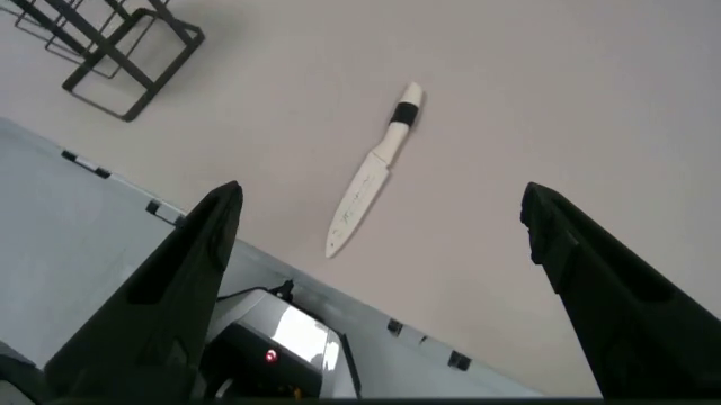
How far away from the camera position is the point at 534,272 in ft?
0.993
